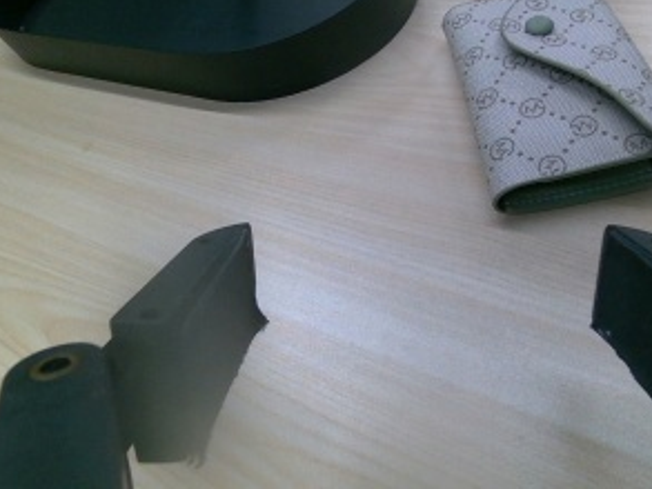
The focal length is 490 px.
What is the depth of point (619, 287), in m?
0.089
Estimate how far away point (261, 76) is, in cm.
22.1
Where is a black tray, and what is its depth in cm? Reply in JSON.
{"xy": [210, 27], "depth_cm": 27.7}
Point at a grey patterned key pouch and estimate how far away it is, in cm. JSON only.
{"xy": [584, 134], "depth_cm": 15.6}
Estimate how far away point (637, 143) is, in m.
0.150
